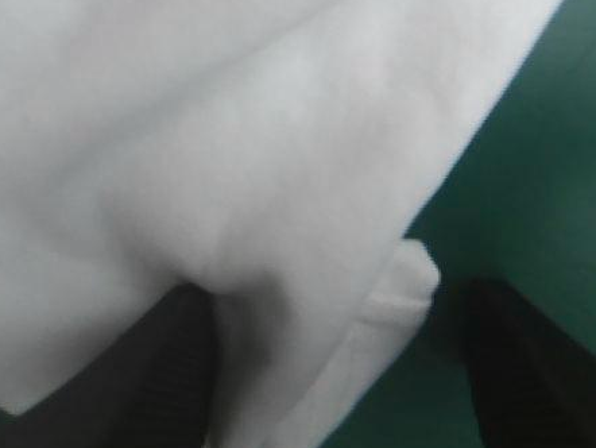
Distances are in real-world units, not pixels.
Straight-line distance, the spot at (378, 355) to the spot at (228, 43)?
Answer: About 0.061 m.
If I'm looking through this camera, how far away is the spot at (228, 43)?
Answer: Close to 0.091 m.
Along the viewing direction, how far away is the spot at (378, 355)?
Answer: Depth: 0.120 m.
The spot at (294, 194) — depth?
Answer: Depth: 0.101 m.
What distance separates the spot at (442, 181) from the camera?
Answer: It's about 0.104 m away.
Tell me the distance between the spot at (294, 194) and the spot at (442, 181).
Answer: Approximately 0.024 m.
